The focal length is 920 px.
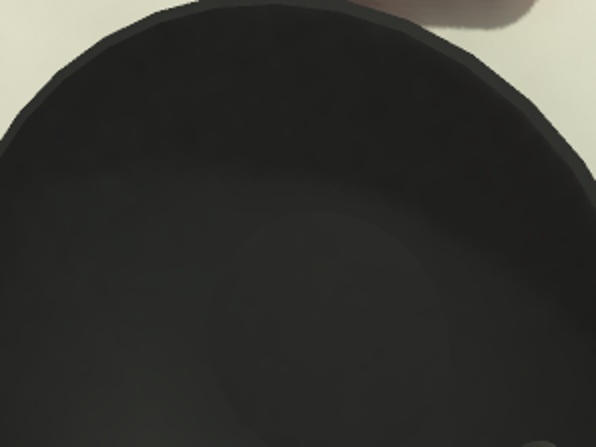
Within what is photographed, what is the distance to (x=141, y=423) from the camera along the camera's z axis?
30.1 cm

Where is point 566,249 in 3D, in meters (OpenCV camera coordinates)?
(0.068, 0.007, 0.236)

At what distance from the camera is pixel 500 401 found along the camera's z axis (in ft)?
0.868

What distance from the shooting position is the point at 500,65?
0.264 m

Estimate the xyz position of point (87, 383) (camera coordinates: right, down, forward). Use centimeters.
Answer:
(-6.8, 5.1, 29.7)

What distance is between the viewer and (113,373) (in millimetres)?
300

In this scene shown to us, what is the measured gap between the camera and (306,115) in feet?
0.886

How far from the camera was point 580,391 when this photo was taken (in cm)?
24.1

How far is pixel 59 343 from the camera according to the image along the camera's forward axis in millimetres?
294

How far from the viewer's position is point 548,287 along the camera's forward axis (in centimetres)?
24.6
